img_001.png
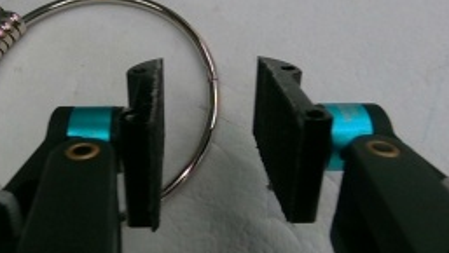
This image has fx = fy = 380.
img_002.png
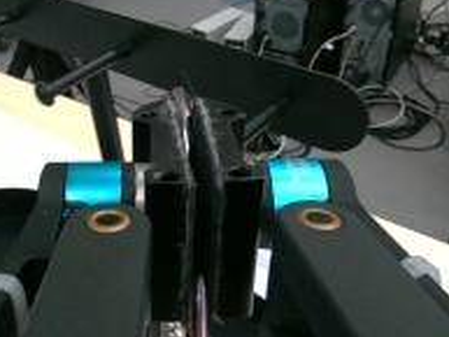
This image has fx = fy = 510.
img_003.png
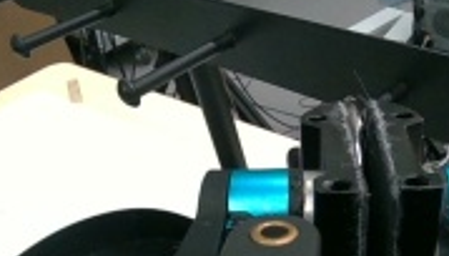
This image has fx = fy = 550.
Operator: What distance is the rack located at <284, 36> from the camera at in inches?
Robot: 6.5
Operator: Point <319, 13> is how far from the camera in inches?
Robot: 87.1
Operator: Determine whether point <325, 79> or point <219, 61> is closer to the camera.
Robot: point <325, 79>
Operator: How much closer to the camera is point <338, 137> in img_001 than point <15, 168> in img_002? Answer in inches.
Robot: 13.4
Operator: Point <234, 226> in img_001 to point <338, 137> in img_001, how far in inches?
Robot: 1.7
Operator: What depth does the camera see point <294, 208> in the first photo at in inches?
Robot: 3.1
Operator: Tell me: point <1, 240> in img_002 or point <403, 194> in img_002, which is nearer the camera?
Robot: point <1, 240> in img_002
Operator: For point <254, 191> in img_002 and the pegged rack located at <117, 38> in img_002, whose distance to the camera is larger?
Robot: pegged rack located at <117, 38> in img_002
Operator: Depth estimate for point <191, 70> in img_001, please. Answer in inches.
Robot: 5.1
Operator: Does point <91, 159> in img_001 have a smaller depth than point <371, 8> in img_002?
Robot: Yep.
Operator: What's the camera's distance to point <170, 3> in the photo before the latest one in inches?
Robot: 87.7
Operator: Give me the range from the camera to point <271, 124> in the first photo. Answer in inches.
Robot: 3.5
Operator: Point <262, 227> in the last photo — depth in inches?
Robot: 3.0
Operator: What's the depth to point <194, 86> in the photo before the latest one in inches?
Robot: 6.9
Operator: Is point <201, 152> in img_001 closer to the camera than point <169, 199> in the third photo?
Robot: Yep.
